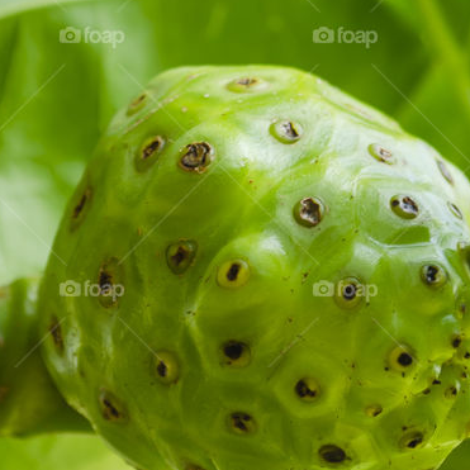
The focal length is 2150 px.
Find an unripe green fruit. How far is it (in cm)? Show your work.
Pixel: (270, 292)
Endpoints: (99, 146), (452, 447)
Size in pixels = sqrt((452 - 99)**2 + (447 - 146)**2) = 464 px
Actual size ~ 4.7 cm
Distance = focal length * actual size / size in pixels = 2150 * 4.7 / 464 = 21.8 cm
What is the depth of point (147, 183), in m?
0.223
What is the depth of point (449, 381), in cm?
21.8
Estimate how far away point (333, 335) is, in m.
0.214
